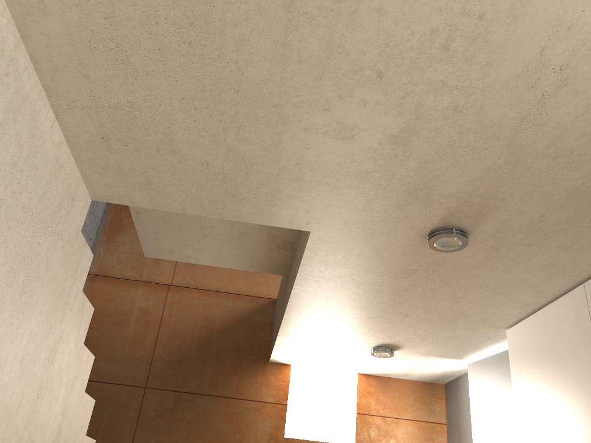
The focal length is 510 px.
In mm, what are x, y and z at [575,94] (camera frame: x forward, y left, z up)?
(1487, -812, 368)

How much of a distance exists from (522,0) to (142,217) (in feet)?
7.77

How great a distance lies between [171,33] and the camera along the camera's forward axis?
143cm

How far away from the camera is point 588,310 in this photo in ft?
8.07

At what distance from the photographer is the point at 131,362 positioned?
4.39 m

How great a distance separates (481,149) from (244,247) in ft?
6.03

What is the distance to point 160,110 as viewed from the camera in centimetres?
172

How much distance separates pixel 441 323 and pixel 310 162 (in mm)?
1836

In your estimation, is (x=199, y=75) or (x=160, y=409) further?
(x=160, y=409)

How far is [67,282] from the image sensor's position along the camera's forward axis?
7.07 feet

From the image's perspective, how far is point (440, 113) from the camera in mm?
1607

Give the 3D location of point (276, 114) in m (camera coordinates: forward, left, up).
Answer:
(1.68, 0.06, 0.35)

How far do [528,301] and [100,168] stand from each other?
2.31 meters

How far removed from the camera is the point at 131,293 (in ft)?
15.3

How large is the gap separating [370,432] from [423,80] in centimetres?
362

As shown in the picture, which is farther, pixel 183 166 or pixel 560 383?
pixel 560 383

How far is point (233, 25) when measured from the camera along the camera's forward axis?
1.39 m

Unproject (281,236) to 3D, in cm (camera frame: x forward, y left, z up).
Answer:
(308, 8, -9)

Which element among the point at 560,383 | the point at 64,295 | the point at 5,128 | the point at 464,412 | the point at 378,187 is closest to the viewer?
the point at 5,128

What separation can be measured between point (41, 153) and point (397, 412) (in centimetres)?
375

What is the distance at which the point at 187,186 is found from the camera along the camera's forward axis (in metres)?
2.13

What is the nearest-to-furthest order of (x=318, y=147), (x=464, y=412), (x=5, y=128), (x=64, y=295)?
(x=5, y=128) → (x=318, y=147) → (x=64, y=295) → (x=464, y=412)

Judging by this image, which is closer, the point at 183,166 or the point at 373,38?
the point at 373,38
